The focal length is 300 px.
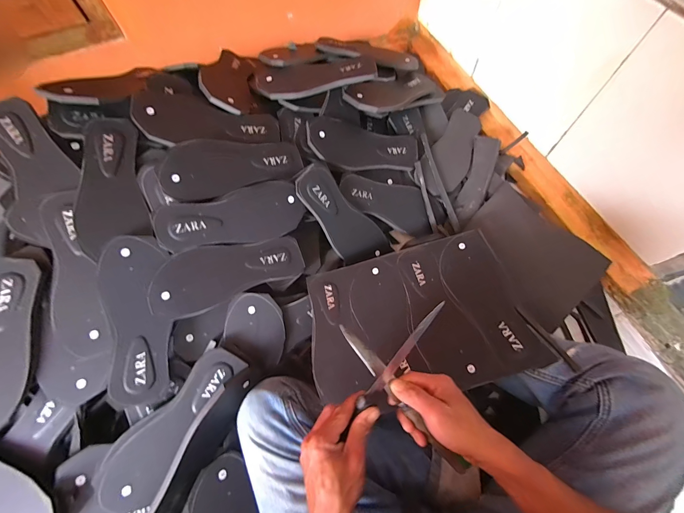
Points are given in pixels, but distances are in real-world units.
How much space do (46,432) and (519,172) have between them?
1.01m

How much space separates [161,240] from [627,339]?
2.843 feet

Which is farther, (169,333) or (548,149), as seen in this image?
(548,149)

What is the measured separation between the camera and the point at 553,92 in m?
0.62

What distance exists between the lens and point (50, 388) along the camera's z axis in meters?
0.42

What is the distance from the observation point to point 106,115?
1.647 ft

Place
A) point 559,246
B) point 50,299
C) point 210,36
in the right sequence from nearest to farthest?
point 50,299
point 559,246
point 210,36

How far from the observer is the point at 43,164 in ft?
1.54

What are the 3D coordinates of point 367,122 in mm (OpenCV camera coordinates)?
(59, -310, 693)

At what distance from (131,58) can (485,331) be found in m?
0.96

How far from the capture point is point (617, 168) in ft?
1.81

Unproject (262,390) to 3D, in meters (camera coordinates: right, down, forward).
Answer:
(-0.122, 0.205, 0.455)

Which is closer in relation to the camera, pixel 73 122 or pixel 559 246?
pixel 73 122

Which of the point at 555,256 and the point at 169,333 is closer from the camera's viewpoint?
the point at 169,333

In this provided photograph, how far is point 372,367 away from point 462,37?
876 mm

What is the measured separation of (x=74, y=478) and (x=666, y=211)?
3.305 ft

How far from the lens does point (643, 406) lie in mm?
370

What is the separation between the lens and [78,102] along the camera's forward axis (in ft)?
1.50

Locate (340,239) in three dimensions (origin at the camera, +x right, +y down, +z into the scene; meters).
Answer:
(-0.003, -0.035, 0.606)

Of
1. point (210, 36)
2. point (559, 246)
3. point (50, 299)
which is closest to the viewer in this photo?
point (50, 299)

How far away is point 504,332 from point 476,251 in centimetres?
15.0

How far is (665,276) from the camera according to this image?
55.1cm

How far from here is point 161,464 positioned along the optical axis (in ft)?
1.48
